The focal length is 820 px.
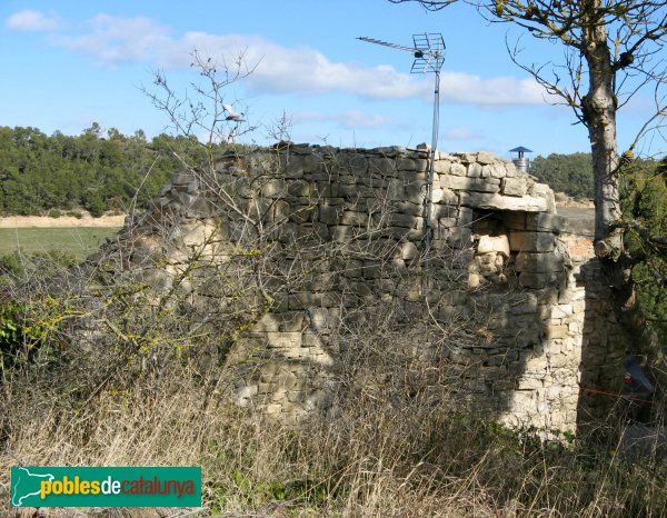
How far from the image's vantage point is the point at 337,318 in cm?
802

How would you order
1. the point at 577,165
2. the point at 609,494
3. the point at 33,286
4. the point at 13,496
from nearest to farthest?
the point at 13,496 → the point at 609,494 → the point at 33,286 → the point at 577,165

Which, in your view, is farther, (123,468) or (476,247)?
(476,247)

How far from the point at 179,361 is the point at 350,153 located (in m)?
3.27

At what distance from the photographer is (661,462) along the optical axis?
17.3ft

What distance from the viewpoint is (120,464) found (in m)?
4.43

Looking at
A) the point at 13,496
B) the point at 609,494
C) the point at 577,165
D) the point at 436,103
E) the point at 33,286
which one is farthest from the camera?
the point at 577,165

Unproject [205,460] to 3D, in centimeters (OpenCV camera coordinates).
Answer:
(-76, 120, 486)

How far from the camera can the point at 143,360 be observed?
17.8 ft

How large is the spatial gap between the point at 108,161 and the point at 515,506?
966 cm

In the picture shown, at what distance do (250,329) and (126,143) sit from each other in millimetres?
7444

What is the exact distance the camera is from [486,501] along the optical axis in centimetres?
450

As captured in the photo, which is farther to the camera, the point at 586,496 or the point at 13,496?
the point at 586,496

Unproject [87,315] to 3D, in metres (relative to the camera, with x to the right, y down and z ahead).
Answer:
(-1.59, 0.36, 5.28)

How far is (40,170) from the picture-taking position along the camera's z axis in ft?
41.8

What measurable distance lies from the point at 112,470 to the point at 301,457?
4.11 feet

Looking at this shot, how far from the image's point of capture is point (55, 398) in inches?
201

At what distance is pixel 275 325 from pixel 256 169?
1.50 meters

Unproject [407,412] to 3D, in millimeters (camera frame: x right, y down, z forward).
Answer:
(473, 986, 5234)

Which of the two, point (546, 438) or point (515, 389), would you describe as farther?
point (515, 389)

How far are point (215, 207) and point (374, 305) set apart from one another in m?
1.88

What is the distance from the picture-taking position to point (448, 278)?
8.62 meters

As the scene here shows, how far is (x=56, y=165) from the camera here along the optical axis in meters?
13.2
